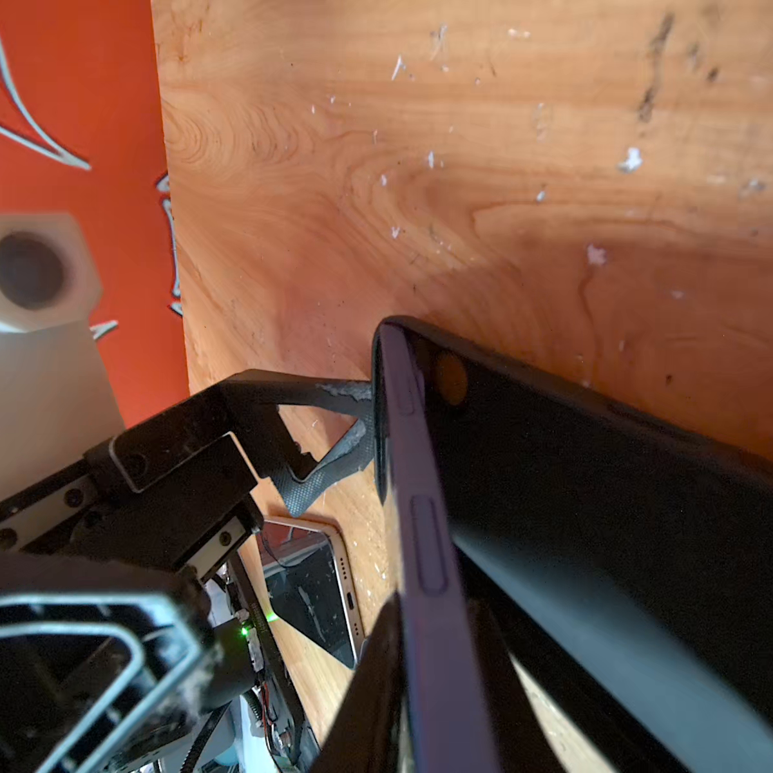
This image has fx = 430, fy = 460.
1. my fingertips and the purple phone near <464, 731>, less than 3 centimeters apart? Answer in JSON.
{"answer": false}
